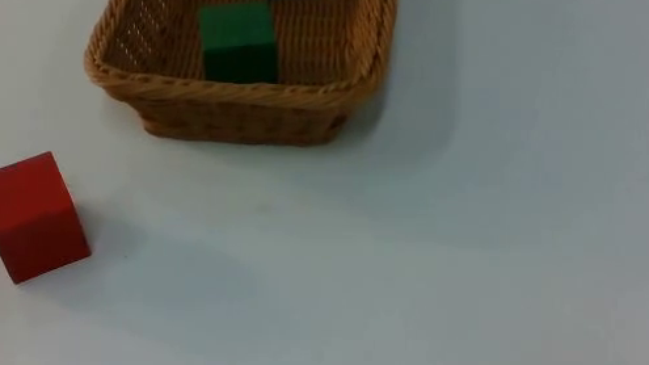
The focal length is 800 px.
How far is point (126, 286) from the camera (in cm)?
47.7
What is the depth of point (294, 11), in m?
0.627
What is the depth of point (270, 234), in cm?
49.7
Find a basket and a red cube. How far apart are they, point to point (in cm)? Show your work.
Basket: at (244, 117), depth: about 51.5 cm
Red cube: at (30, 214), depth: about 45.6 cm
Gap in the image plane: about 13.5 cm
Depth gap = 51.5 - 45.6 = 5.9 cm
Distance = sqrt(gap in the image plane^2 + depth gap^2) = sqrt(13.5^2 + 5.9^2) = 14.7 cm
